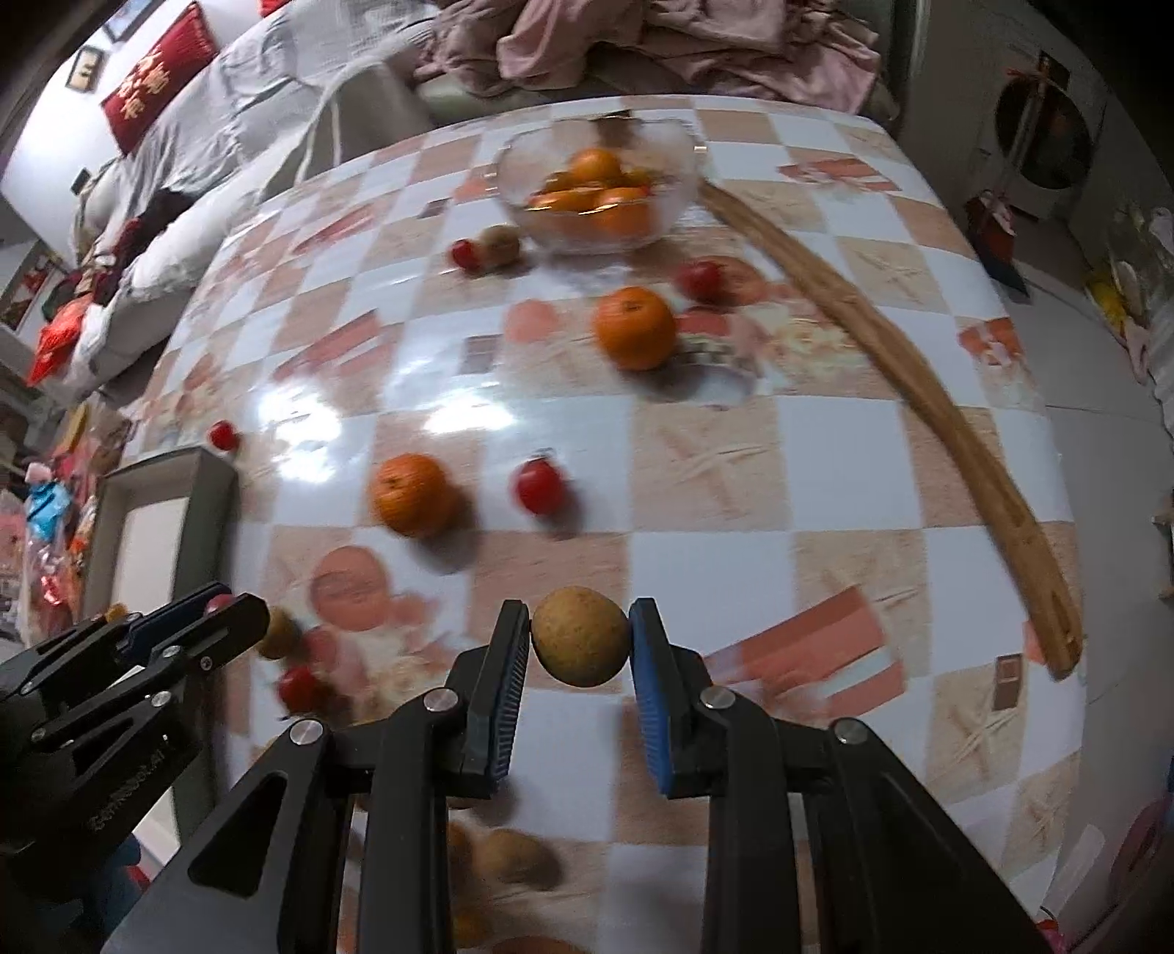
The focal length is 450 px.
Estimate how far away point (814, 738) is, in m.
0.064
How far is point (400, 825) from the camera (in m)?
0.045
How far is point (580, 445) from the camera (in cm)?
19.4
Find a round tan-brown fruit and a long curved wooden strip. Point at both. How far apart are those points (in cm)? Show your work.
Round tan-brown fruit: at (580, 646), depth ≈ 10.3 cm
Long curved wooden strip: at (881, 346), depth ≈ 17.1 cm
Difference across the image ≈ 18.2 cm
Depth difference = 17.1 - 10.3 = 6.8 cm
Straight-line distance = √(difference across the image² + depth difference²) = √(18.2² + 6.8²) = 19.4 cm
